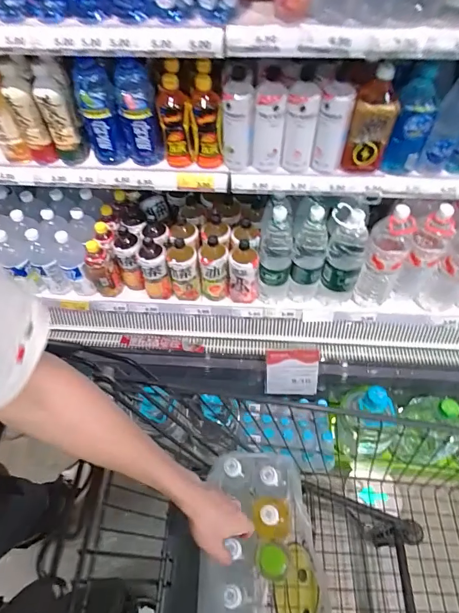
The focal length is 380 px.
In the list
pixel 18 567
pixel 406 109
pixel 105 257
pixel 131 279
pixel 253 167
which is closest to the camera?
pixel 18 567

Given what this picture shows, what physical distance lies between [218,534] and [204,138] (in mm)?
744

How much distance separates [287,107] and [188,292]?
1.883 ft

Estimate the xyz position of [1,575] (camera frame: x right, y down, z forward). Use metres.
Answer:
(-0.323, 0.381, 0.544)

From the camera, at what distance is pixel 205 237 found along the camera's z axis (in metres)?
1.069

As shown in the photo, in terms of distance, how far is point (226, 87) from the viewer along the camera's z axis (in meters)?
0.805

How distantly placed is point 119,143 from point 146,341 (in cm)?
51.3

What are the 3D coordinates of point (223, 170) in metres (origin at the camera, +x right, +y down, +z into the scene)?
(-0.014, -0.326, 0.920)

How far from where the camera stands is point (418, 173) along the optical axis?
884mm

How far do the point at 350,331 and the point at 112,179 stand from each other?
30.88 inches

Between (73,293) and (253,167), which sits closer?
(253,167)

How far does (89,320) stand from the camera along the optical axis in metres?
1.188

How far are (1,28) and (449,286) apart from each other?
1.167m

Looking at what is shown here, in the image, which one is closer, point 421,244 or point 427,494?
point 427,494

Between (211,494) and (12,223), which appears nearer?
(211,494)

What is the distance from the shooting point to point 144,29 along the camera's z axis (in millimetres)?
673

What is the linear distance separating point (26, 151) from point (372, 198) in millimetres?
831

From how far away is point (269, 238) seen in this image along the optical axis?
107.1cm

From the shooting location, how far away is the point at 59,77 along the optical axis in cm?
79.6

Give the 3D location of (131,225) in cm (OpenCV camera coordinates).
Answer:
(-28.1, -23.3, 110.5)

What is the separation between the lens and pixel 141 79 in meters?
0.824

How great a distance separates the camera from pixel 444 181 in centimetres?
88.2

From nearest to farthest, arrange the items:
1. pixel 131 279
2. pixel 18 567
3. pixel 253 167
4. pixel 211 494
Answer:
pixel 211 494 < pixel 18 567 < pixel 253 167 < pixel 131 279
